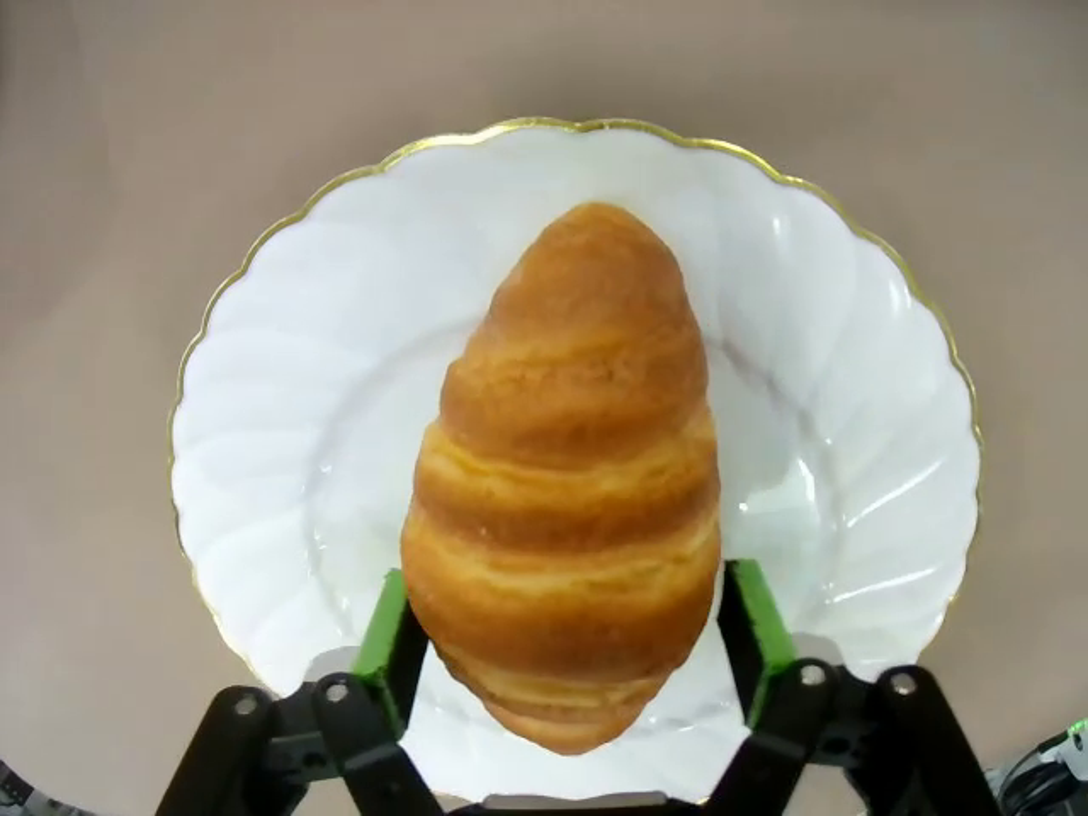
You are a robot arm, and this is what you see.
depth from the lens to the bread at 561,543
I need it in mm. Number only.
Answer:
103
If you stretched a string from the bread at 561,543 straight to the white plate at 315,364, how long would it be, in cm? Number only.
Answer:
6.4
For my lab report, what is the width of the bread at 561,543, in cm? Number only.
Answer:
5.8
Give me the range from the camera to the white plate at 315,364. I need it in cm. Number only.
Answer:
12.3
